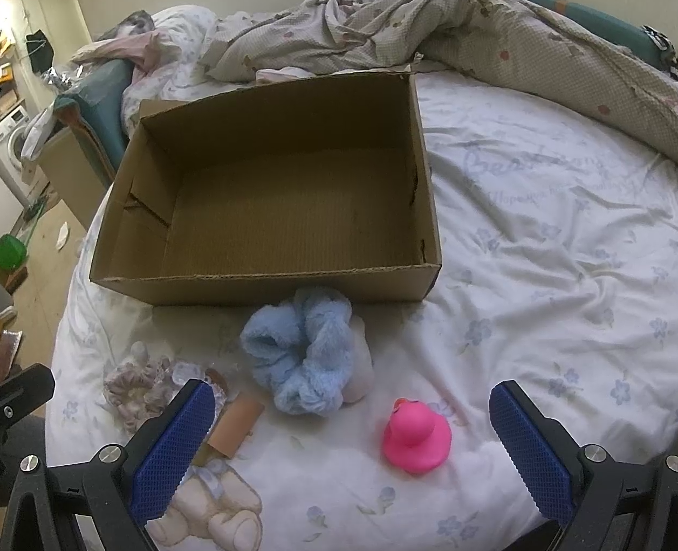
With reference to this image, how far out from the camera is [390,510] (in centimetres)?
17.9

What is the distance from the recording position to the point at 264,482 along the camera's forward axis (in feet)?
0.66

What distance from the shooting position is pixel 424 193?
0.22 m

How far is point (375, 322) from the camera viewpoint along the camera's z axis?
27.4 cm

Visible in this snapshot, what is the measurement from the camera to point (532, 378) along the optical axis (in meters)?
0.22

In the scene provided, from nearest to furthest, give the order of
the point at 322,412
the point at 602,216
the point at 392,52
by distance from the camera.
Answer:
the point at 322,412, the point at 602,216, the point at 392,52

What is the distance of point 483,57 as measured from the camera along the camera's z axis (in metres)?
0.55

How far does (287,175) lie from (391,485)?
31.2 cm

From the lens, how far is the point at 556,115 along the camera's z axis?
0.46 meters

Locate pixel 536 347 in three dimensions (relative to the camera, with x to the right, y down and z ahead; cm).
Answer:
(15.9, 5.7, 23.0)

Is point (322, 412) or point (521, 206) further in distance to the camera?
point (521, 206)

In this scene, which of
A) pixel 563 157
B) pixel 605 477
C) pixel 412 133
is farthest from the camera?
pixel 563 157

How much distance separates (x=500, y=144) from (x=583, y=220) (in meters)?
0.17

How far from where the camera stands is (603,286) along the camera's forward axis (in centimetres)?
24.1

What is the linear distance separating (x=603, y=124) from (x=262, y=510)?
0.77 metres

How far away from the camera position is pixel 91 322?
0.31 meters

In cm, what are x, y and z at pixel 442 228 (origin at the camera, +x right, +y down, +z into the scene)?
(10.6, -4.9, 33.0)

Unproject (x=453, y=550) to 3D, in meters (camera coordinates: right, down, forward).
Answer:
(0.075, 0.185, 0.156)

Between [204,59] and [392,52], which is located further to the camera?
[204,59]

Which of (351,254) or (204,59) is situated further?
(204,59)

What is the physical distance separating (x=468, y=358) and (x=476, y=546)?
145 mm

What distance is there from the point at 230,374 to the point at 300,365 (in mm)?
77

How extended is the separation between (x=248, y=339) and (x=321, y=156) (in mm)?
226
